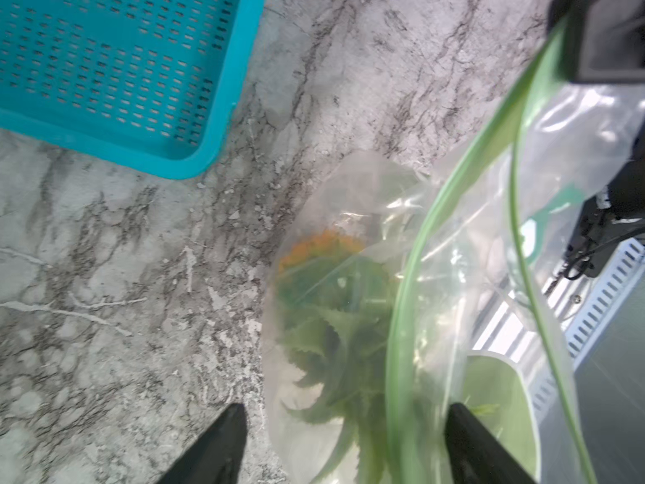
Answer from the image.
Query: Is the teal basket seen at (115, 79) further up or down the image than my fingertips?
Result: up
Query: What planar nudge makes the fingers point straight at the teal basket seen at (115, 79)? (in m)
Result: 0.23m left / 0.11m up
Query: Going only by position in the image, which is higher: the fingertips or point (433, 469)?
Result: the fingertips
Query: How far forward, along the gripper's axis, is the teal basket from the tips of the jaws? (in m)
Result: 0.27m
